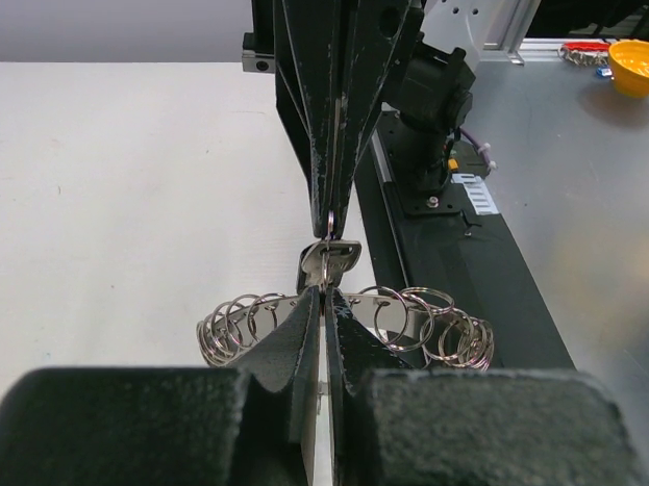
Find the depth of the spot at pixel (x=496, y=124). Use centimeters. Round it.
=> 60cm
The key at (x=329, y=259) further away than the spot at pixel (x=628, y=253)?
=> no
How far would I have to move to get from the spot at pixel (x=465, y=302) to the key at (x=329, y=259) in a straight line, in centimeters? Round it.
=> 29cm
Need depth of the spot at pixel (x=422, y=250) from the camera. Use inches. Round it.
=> 17in
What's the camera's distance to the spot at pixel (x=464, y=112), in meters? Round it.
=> 0.43m
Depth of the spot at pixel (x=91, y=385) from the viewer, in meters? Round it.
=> 0.03m
